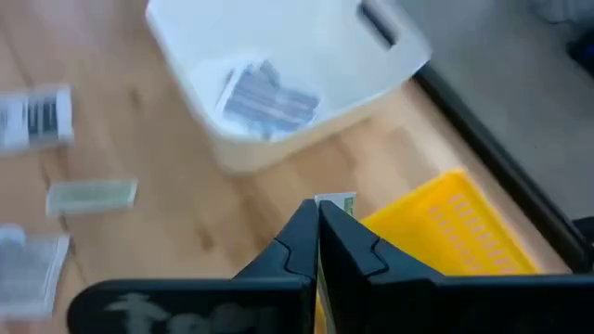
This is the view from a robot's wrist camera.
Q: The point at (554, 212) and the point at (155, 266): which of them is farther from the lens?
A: the point at (554, 212)
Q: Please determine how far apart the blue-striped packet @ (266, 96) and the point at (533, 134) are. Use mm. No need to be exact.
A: 1843 millimetres
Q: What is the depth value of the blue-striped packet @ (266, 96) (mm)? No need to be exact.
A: 288 millimetres
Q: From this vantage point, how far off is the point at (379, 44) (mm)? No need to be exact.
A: 287 millimetres
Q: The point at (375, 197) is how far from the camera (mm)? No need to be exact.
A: 275 millimetres
